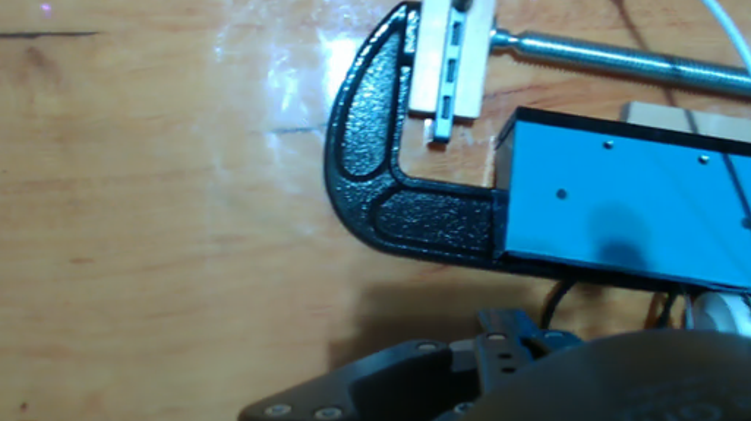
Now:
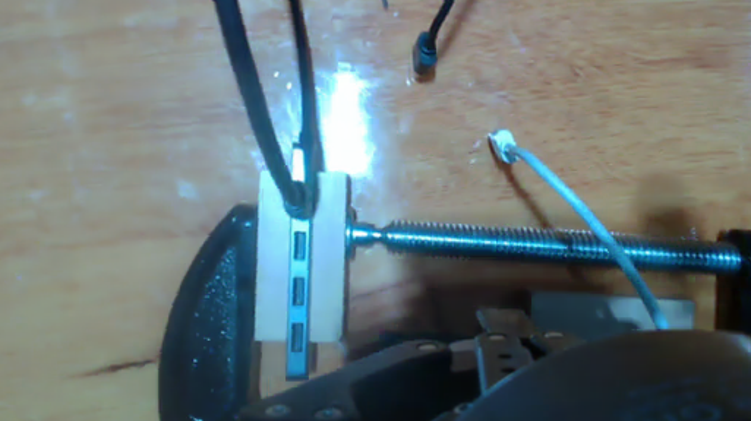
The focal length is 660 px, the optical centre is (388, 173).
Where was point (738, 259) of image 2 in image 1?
out of view
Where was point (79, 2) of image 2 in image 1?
out of view
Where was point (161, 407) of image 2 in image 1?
[327, 158]
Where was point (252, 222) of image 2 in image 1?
[416, 13]
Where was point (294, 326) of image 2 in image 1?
[445, 98]
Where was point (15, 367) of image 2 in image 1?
[205, 119]
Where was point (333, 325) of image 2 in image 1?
[473, 103]
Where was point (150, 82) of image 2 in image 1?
out of view
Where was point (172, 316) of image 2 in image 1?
[341, 86]
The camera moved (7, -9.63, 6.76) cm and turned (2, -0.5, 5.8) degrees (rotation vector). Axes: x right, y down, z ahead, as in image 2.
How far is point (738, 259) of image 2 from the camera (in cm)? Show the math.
Same point in image 1: out of view, so can't triangulate
Depth by eye: about 30.4 cm
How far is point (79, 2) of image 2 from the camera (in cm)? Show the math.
Same point in image 1: out of view, so can't triangulate
Depth by eye: about 31.5 cm
